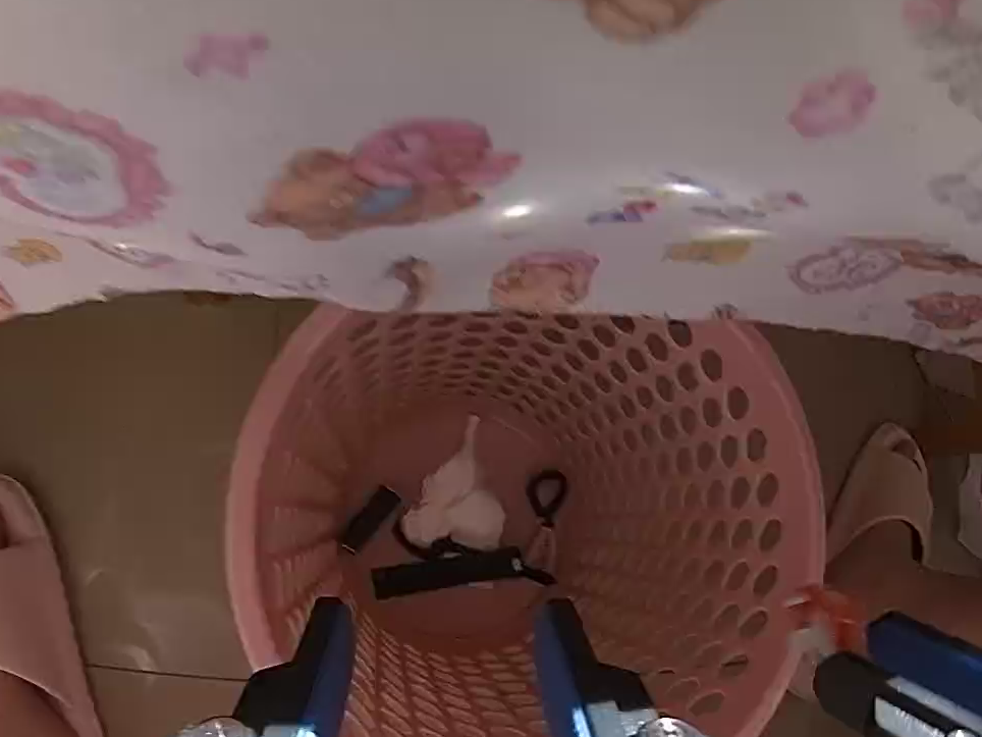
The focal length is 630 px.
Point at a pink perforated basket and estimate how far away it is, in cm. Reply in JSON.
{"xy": [700, 487], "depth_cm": 31.6}
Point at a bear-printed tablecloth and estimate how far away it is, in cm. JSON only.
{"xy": [343, 80], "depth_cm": 4.8}
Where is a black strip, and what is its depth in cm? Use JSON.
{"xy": [445, 574], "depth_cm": 42.8}
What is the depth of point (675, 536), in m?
0.34
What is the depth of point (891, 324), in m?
0.14
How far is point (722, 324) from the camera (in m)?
0.25
